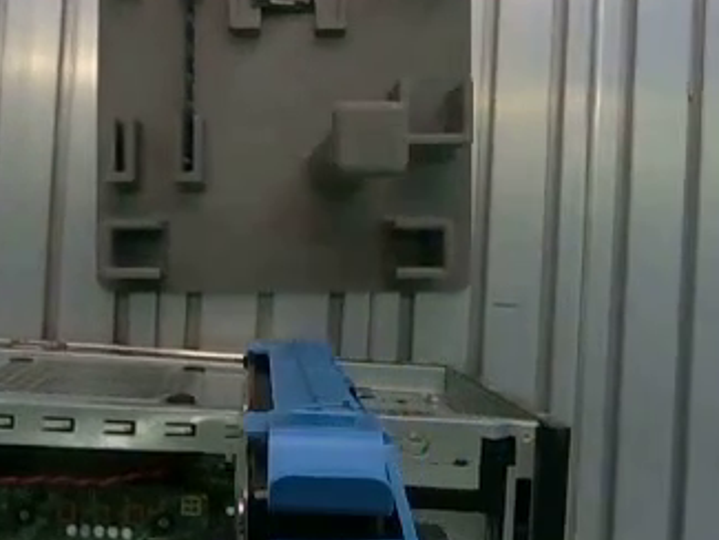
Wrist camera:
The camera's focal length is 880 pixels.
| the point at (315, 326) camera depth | 49.0 centimeters |
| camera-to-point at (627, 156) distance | 51.5 centimeters |
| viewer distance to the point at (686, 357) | 51.8 centimeters |
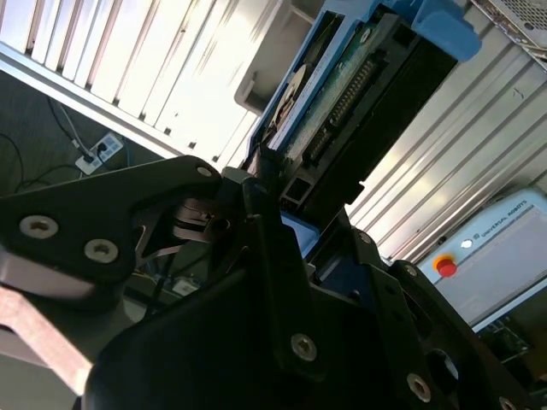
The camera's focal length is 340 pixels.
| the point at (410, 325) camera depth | 9.1 centimeters |
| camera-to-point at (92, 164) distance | 142.7 centimeters |
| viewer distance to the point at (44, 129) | 137.1 centimeters |
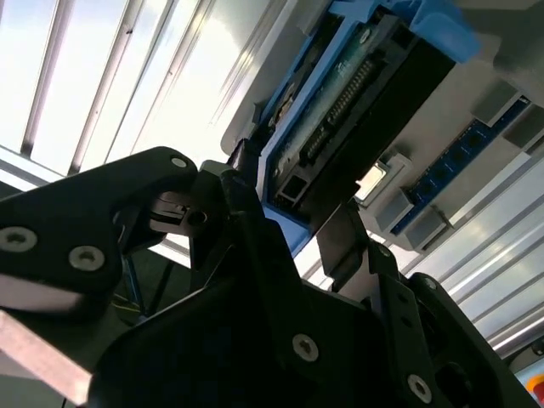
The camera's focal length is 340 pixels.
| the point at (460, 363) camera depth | 9.7 centimeters |
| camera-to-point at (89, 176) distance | 8.7 centimeters |
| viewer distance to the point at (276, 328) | 6.8 centimeters |
